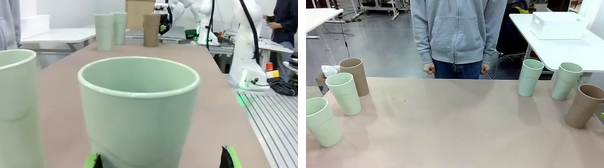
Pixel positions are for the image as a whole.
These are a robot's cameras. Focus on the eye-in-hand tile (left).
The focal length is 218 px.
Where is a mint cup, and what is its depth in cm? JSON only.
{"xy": [137, 134], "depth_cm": 13.1}
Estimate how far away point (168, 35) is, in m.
2.128
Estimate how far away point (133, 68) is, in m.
0.196
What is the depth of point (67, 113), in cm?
42.1
